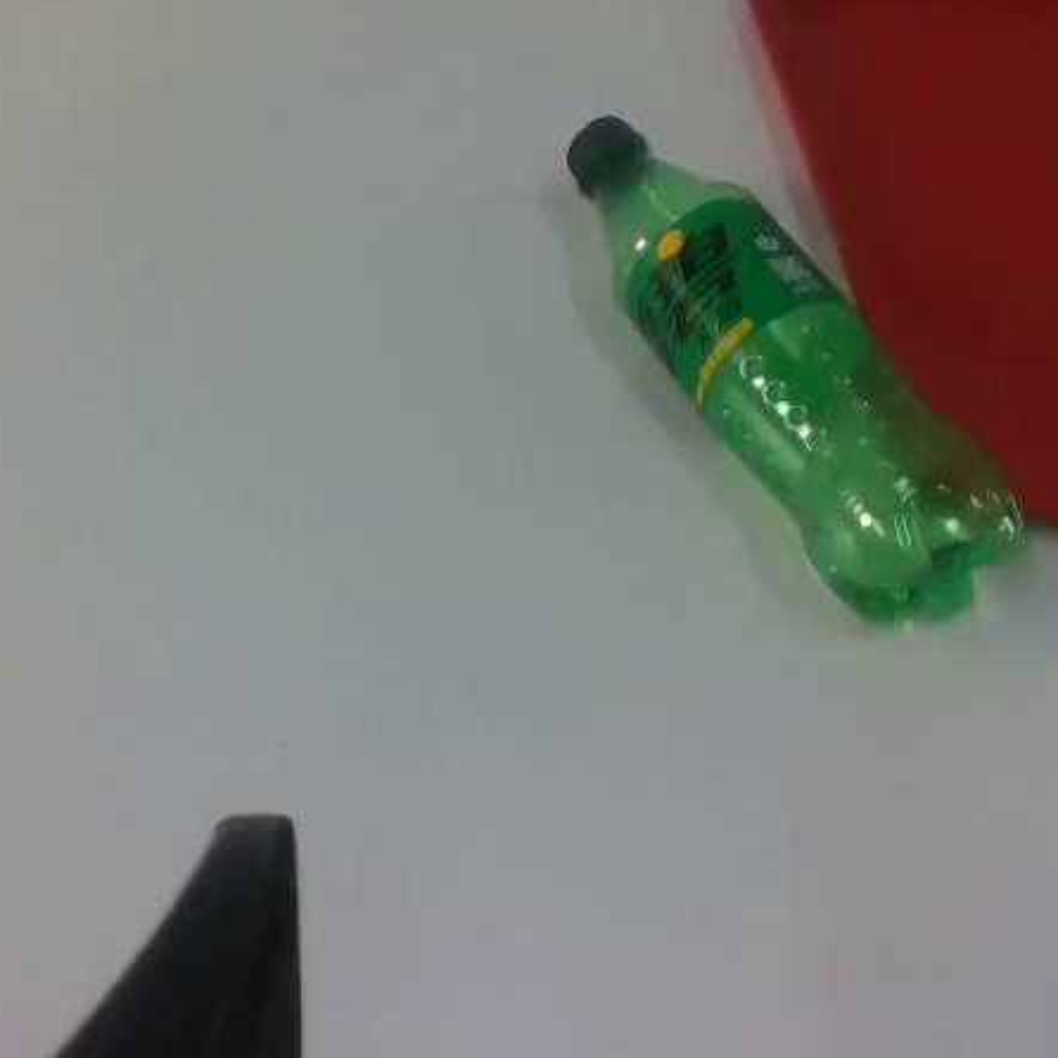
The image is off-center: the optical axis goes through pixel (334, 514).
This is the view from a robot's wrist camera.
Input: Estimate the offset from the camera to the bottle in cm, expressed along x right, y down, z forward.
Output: (17.4, -0.4, 45.2)
